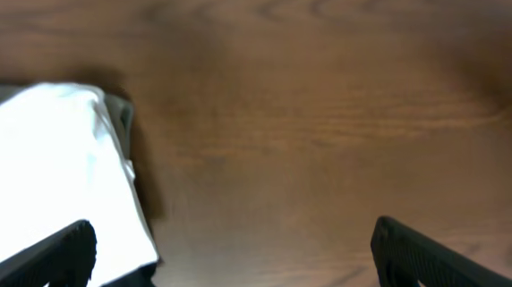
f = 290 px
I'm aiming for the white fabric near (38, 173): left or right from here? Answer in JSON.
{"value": "left"}
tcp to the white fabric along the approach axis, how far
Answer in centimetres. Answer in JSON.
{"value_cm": 15.7}
